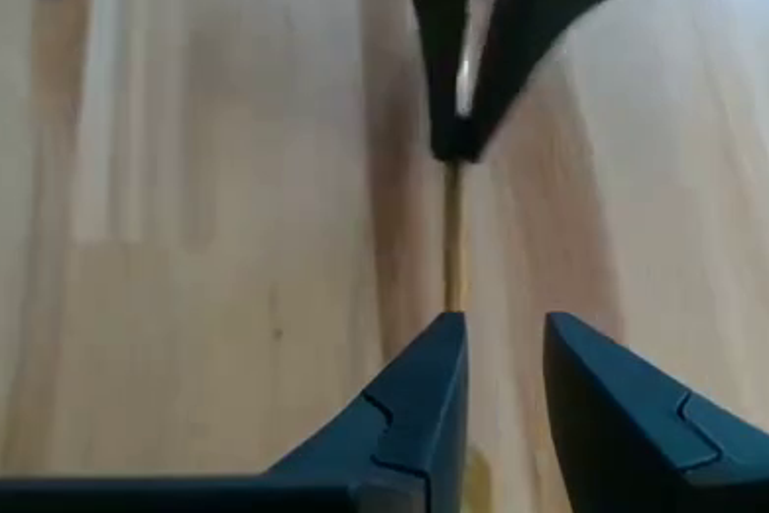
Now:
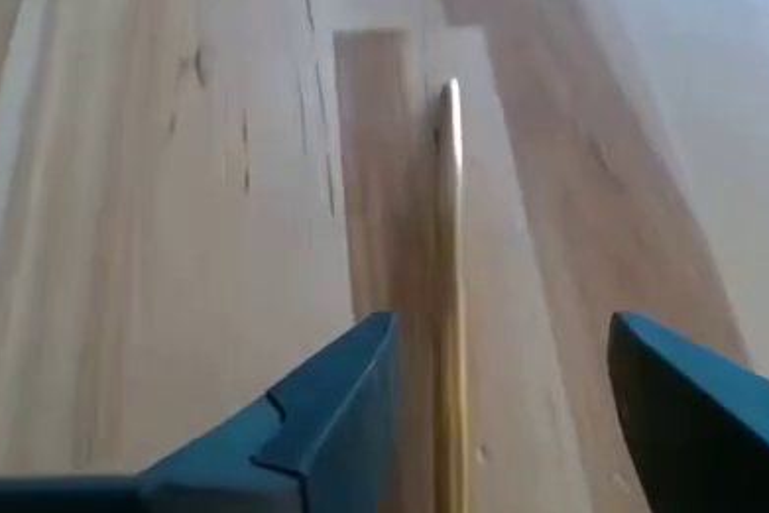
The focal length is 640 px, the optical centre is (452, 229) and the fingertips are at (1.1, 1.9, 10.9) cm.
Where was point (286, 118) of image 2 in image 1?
[322, 23]
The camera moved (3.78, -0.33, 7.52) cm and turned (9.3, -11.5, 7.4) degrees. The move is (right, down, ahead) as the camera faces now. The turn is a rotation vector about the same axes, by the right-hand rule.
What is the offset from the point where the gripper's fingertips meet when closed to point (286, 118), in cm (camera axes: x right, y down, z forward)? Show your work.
Same point in image 1: (322, 23)
Lens distortion: small
With the camera's turn undone = (322, 23) rotated by (-9.3, 11.5, -7.4) degrees = (437, 145)
Parallax in x = 437 − 286 = 151 px
Pixels from centre = 437 − 452 = -15 px
Depth = (focal length × move right − pixels from centre × move ahead) ÷ parallax = (640 × 3.78 − (-15) × 7.52) ÷ 151 = (2419.2 − (-112.8)) ÷ 151 = 2532 ÷ 151 = 16.8 cm
Right of the camera = (x − centre x) × depth ÷ focal length = (286 − 452) × 16.8 ÷ 640 = -4.4 cm
Down from the camera = (y − centre y) × depth ÷ focal length = (118 − 229) × 16.8 ÷ 640 = -2.9 cm
Offset = (right, down, depth) − fingertips = (-4.4, -2.9, 16.8) − (1.1, 1.9, 10.9) = (-5.5, -4.8, 5.9) cm
Between the fingers? no
